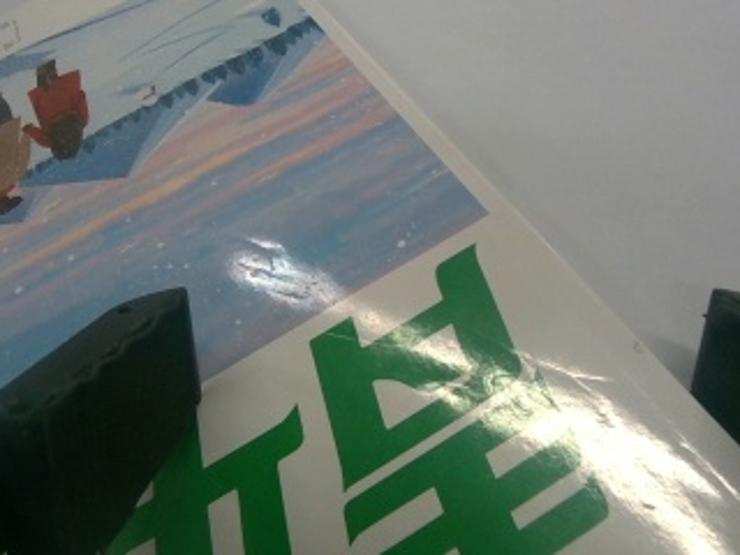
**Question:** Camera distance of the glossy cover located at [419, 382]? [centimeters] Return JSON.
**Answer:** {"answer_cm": 8.8}

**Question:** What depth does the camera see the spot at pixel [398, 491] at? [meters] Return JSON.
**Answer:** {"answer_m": 0.080}

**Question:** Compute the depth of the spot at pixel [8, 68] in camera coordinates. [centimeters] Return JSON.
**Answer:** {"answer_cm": 17.6}

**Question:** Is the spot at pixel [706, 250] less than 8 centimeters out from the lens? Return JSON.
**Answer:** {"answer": false}

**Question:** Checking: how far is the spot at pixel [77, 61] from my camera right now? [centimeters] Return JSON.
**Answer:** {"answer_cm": 16.9}

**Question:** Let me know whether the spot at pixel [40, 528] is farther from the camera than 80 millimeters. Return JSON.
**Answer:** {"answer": false}

